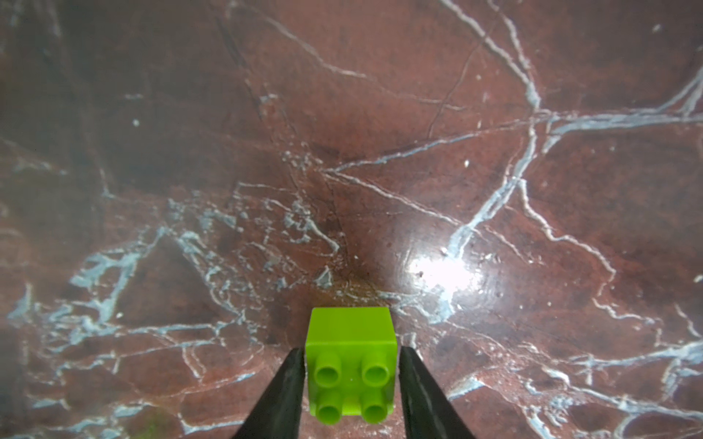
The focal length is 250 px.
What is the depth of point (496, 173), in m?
0.09
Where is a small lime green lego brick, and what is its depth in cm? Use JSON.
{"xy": [350, 343], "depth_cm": 8.4}
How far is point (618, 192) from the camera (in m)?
0.09
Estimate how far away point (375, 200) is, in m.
0.09
